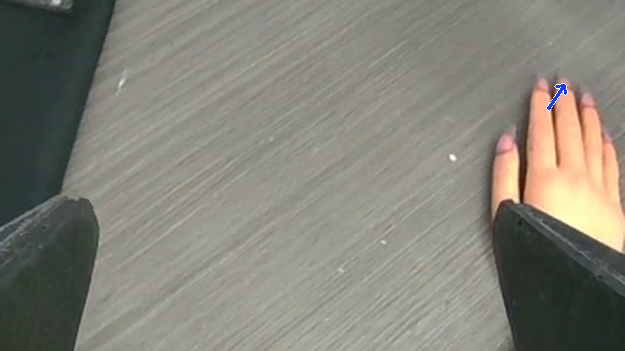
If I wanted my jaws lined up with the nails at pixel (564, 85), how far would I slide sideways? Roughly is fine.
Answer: 0.19 m right
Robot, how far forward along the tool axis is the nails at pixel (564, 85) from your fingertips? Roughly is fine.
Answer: 0.26 m
